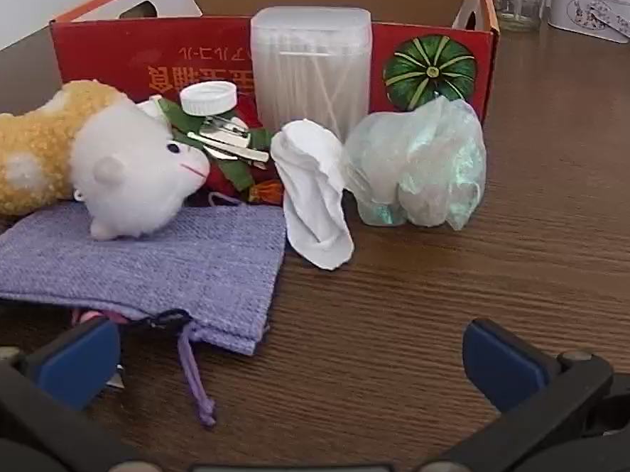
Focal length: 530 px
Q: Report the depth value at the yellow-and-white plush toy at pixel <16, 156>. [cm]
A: 25.2 cm
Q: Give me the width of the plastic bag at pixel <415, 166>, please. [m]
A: 0.067 m
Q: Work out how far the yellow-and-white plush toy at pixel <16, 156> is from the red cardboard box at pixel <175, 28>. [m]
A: 0.148 m
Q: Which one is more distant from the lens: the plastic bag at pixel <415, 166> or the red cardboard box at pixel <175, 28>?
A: the red cardboard box
